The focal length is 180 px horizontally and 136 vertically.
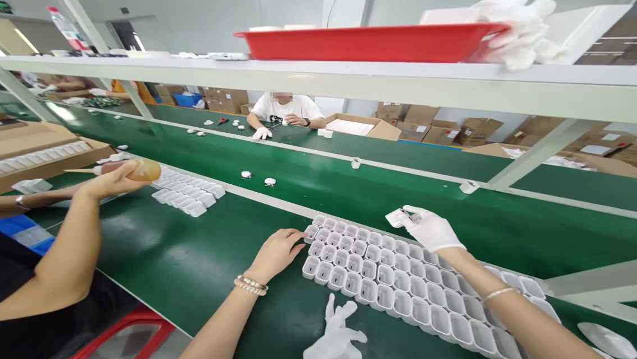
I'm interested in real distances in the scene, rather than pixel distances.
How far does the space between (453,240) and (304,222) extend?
0.322 m

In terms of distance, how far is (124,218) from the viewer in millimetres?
515

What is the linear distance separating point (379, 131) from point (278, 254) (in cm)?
130.8

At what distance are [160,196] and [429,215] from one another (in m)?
0.721

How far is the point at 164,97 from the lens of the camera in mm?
4972

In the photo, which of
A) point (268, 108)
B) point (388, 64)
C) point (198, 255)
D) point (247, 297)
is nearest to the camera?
point (388, 64)

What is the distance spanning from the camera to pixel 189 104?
473.0 centimetres

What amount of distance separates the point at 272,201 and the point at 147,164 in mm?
337

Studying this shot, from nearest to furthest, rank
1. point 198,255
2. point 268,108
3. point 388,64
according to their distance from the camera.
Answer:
point 388,64
point 198,255
point 268,108

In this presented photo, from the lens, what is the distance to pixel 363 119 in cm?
159.2

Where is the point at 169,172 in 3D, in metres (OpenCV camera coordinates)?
(-0.553, -0.032, 0.606)

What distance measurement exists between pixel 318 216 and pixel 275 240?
0.153 meters

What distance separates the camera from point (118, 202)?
52.6cm

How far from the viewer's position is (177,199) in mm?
497

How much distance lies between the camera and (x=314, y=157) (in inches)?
33.03

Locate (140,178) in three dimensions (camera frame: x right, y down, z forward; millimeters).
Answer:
(-417, -3, 376)

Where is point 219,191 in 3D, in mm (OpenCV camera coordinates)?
(-326, 54, 556)

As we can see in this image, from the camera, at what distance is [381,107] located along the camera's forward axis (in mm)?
2742

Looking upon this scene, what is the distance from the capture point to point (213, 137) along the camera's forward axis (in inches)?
40.49

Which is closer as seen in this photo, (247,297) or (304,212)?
(247,297)

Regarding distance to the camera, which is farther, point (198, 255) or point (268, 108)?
point (268, 108)

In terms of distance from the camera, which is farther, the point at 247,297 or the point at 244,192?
the point at 244,192

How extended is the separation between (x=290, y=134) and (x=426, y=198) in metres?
0.856
